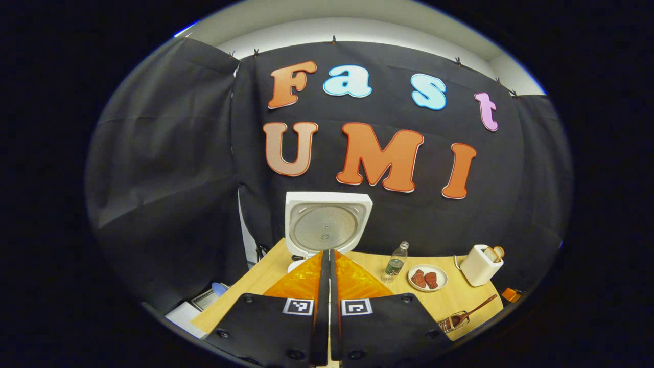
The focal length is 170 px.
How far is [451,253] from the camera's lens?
67.1 centimetres

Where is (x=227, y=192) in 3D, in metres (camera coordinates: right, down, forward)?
(-0.598, 0.050, 0.855)

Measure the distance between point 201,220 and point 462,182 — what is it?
135.1cm

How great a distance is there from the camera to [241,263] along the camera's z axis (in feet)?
3.289

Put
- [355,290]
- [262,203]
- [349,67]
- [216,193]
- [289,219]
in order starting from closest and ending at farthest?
[355,290] < [289,219] < [349,67] < [216,193] < [262,203]

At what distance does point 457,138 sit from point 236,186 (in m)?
1.289

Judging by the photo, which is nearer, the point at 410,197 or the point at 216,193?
the point at 410,197

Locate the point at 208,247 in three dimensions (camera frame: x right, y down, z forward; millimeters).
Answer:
(-684, 410, 704)

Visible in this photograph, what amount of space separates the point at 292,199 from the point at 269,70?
3.035 feet

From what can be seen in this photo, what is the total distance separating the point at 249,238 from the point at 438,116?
1475mm

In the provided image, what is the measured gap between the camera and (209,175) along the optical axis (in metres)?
0.723

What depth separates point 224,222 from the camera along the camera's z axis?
84.0cm

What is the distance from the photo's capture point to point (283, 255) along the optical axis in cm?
71.7

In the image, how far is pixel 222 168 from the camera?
813mm

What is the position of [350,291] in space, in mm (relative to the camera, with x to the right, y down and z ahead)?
(15, 75, 80)

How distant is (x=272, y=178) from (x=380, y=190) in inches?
24.18

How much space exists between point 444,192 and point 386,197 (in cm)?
30.4

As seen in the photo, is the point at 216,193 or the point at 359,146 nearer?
the point at 359,146

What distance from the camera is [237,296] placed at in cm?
38.5

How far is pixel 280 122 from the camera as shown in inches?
30.67

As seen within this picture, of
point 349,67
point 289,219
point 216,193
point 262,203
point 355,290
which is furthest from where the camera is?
point 262,203

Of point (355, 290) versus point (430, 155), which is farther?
point (430, 155)

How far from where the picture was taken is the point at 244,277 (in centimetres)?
50.1
